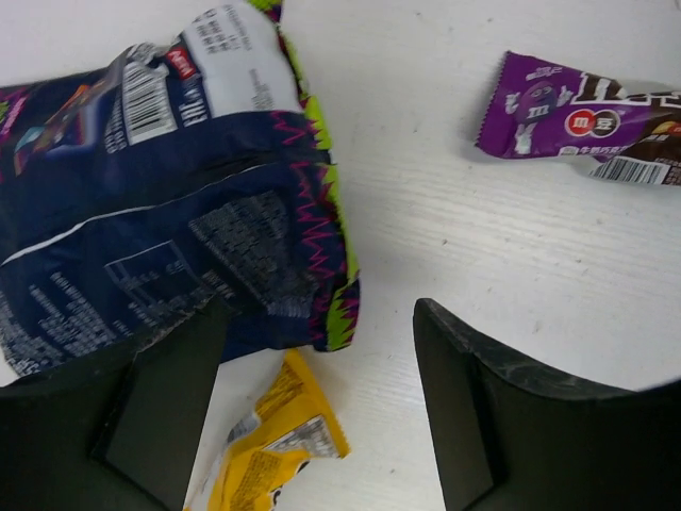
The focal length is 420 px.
Right now, the yellow candy packet at [292, 428] is 10.5 centimeters from the gripper tips.
